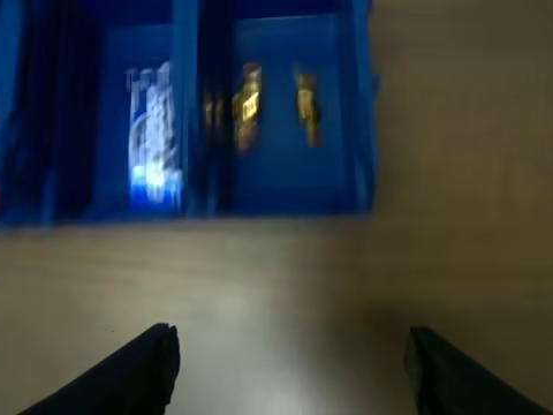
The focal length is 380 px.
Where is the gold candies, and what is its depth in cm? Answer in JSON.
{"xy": [243, 104], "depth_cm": 27.5}
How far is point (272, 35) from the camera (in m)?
0.29
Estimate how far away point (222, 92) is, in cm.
25.0
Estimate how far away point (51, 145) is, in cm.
23.0
